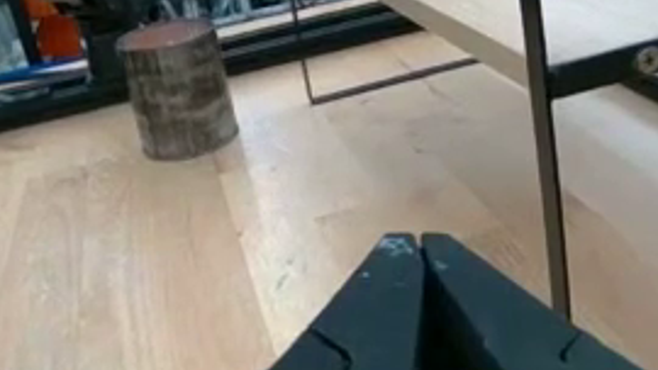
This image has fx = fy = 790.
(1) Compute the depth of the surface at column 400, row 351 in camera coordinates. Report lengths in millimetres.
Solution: About 71 mm.
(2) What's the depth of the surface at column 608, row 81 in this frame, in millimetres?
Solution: The depth is 243 mm.
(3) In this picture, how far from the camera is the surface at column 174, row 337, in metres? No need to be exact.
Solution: It's 0.40 m away.
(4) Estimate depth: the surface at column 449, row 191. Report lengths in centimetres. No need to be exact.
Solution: Approximately 48 cm.
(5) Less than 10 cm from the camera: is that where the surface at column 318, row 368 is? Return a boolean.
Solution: true
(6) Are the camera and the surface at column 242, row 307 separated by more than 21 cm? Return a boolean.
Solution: true
